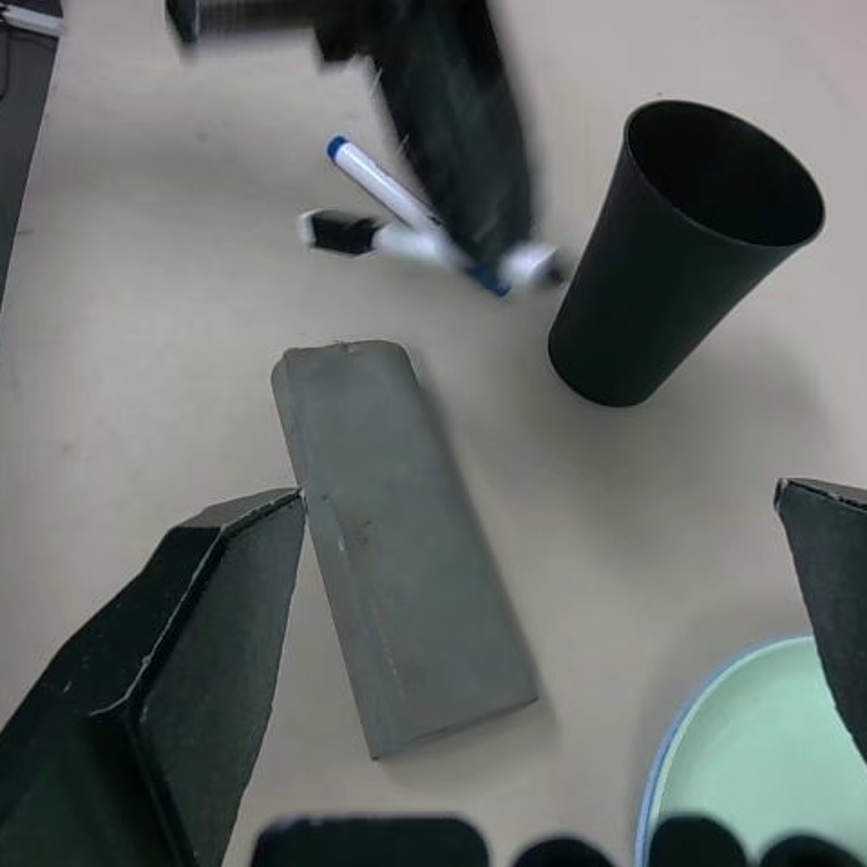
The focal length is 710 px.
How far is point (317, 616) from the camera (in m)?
0.249
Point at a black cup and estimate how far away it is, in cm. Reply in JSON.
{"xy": [677, 254], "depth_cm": 25.0}
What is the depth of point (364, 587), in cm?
24.4
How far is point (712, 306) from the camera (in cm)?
27.0
